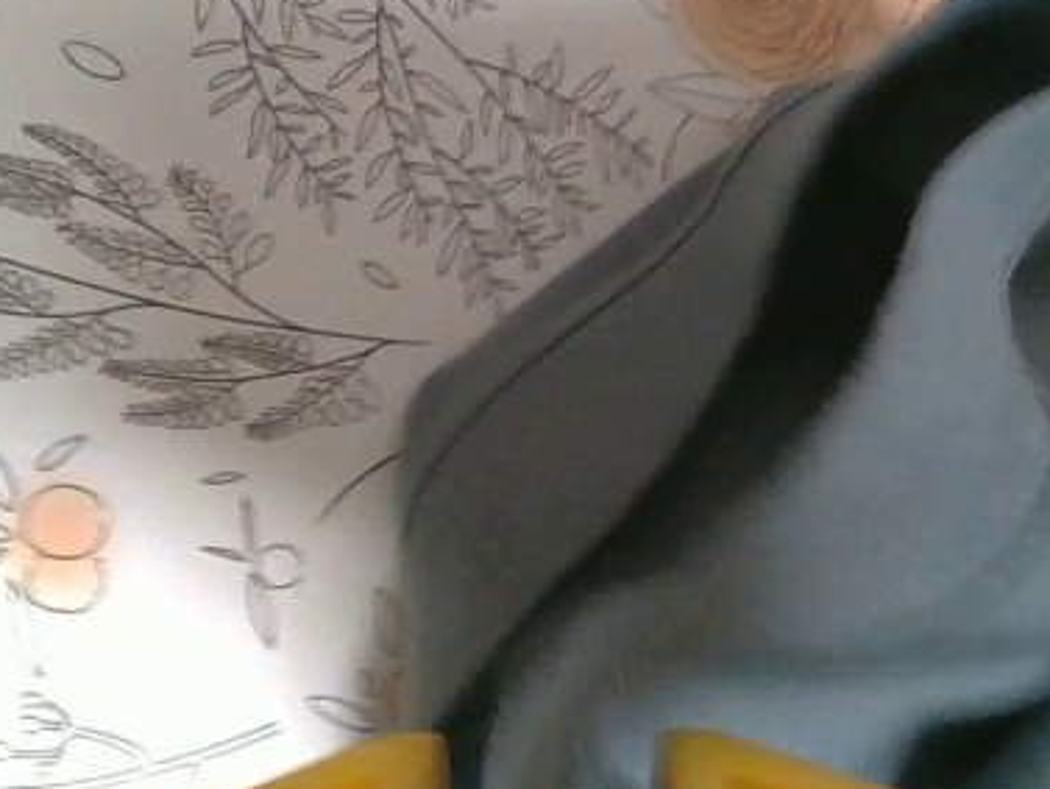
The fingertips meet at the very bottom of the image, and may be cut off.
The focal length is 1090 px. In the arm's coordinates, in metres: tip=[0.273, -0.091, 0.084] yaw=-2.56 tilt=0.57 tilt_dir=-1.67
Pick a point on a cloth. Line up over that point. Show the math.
Cloth: at (956, 453)
Where the gripper would land: (368, 614)
Gap right in the image ≈ 0.046 m
Gap up in the image ≈ 0.026 m
Image right, in the arm's axes = (cos(yaw), sin(yaw)) = (cos(-2.56), sin(-2.56)) = (-0.836, -0.549)
Image up, in the arm's axes = (-sin(yaw), cos(yaw)) = (0.549, -0.836)
Move = gap right × image right + gap up × image up = 0.046 × (-0.836, -0.549) + 0.026 × (0.549, -0.836) = (-0.024, -0.047) m
Goal = tip + move = (0.273, -0.091) + (-0.024, -0.047) = (0.249, -0.138) m
Length of the move = √((-0.024)² + (-0.047)²) = 0.053 m
Lined up already (within 0.02 m)? 0.053 ≥ 0.02, so no
